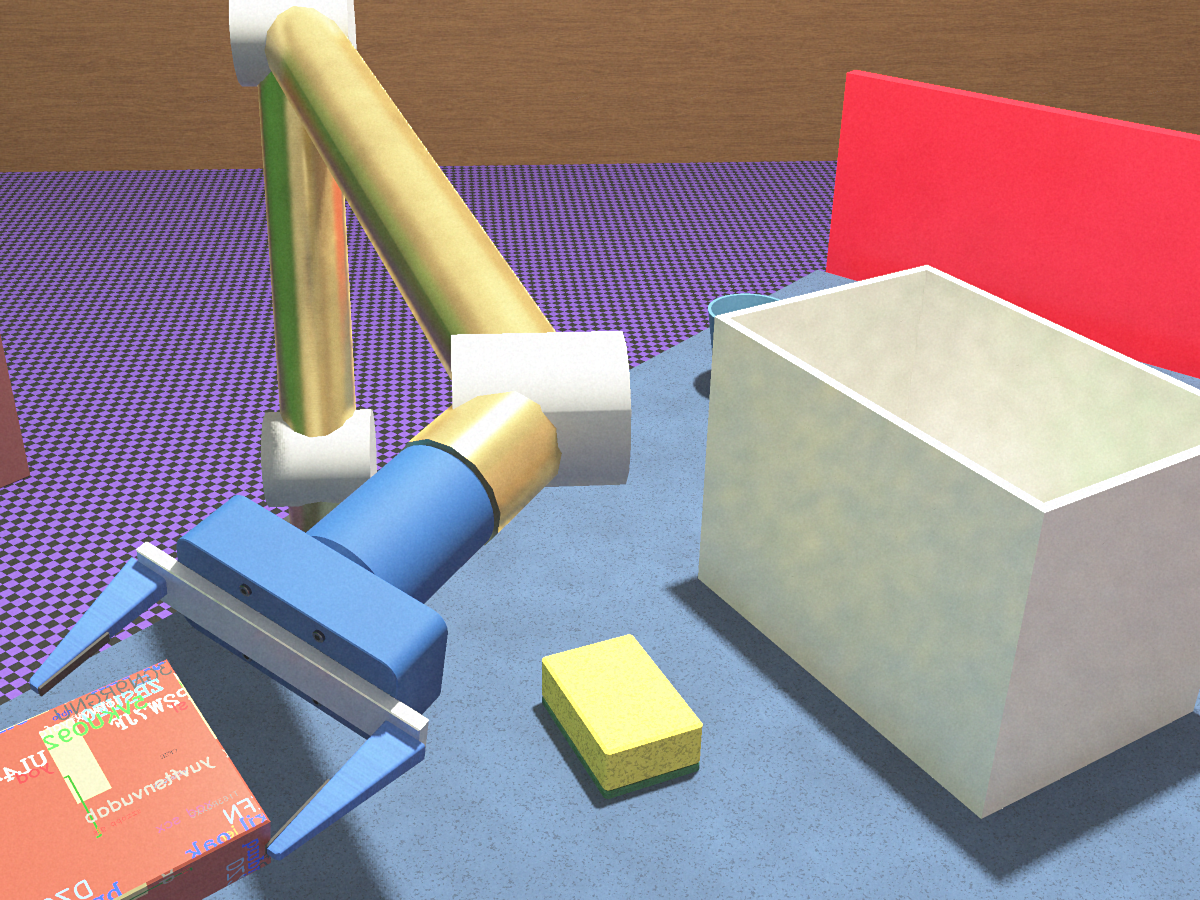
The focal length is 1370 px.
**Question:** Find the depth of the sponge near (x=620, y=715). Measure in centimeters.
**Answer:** 86cm

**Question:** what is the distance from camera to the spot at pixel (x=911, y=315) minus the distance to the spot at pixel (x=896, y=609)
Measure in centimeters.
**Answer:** 19cm

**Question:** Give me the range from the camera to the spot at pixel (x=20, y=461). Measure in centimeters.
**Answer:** 247cm

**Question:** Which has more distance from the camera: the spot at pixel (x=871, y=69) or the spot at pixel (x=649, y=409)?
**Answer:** the spot at pixel (x=871, y=69)

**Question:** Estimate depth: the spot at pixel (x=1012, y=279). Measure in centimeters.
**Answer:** 152cm

